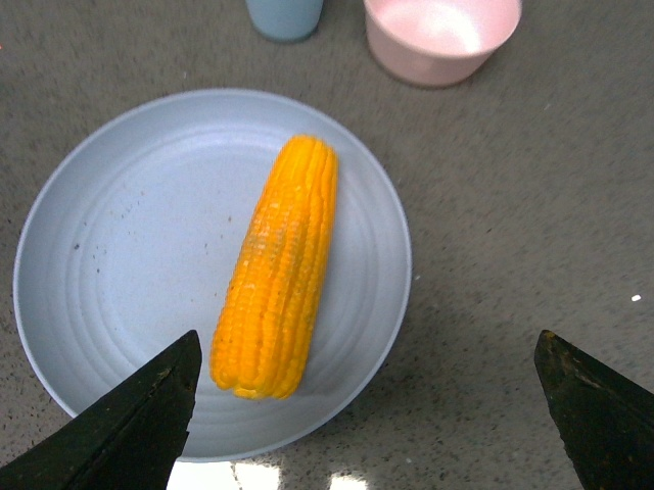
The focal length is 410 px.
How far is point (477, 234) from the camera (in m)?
0.280
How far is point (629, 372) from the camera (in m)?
0.255
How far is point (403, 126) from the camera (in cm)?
30.7
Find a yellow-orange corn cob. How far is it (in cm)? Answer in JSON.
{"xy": [262, 337], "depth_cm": 19.4}
